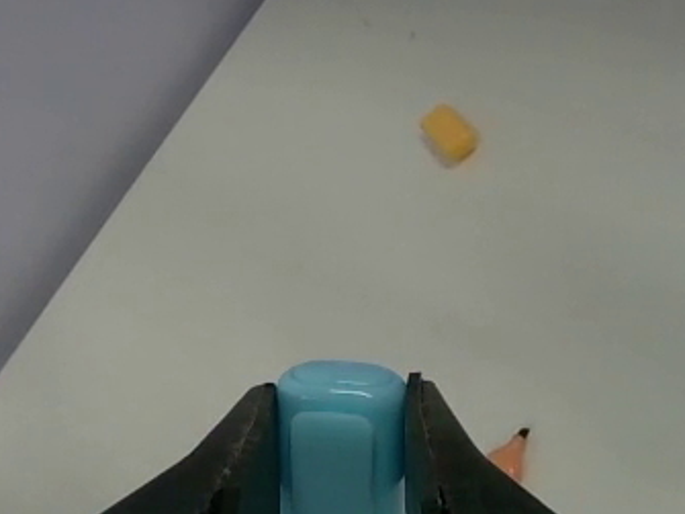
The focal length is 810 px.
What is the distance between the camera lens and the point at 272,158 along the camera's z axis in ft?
2.001

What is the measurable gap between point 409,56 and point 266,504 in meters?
0.517

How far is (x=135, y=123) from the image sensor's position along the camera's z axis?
0.695 metres

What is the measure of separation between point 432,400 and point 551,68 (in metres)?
0.435

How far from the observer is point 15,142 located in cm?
62.8

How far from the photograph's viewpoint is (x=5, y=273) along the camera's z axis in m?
0.651

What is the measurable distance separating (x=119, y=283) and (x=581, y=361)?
36.3 centimetres

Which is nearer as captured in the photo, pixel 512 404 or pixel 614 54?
pixel 512 404

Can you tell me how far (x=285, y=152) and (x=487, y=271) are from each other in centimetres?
20.6

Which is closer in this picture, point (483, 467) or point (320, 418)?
point (483, 467)

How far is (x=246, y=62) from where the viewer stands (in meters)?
0.690

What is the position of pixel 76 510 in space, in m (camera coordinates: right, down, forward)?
(-0.175, 0.167, 0.529)

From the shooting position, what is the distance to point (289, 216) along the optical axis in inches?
22.48

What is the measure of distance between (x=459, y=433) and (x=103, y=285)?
555 millimetres

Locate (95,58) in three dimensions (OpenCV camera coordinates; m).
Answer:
(-0.195, -0.156, 0.652)

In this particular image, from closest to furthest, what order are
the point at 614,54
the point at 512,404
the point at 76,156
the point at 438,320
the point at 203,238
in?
the point at 512,404 < the point at 438,320 < the point at 614,54 < the point at 203,238 < the point at 76,156

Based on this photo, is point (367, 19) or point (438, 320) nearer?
point (438, 320)

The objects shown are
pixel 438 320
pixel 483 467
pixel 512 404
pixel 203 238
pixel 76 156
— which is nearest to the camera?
pixel 483 467

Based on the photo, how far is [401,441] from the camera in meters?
0.136

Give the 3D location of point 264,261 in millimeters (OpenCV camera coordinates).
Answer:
(-53, 3, 561)

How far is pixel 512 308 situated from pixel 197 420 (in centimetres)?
21.4

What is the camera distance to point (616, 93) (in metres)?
0.489

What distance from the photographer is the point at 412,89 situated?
578 millimetres
